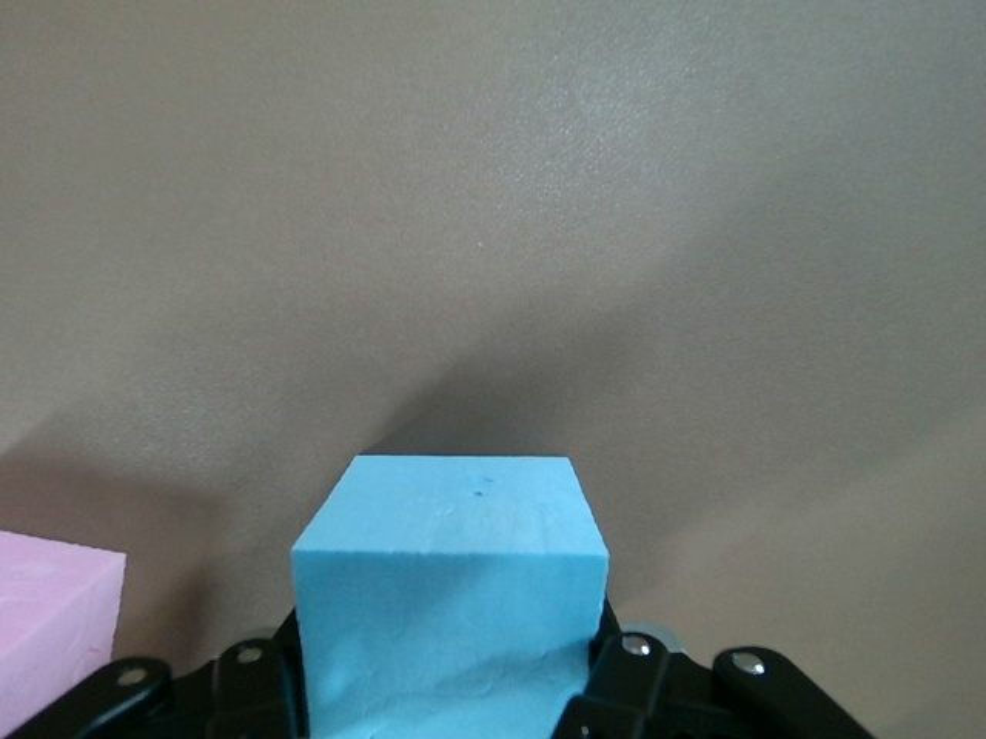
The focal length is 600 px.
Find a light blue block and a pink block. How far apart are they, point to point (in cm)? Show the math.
Light blue block: pixel (450, 573), depth ≈ 11.6 cm
Pink block: pixel (59, 588), depth ≈ 15.2 cm
Gap across the image ≈ 10.5 cm
Depth gap = 15.2 - 11.6 = 3.6 cm
Distance = √(gap across the image² + depth gap²) = √(10.5² + 3.6²) = 11.1 cm
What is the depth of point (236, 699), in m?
0.096
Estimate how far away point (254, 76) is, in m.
0.152
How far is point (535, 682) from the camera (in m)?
0.121
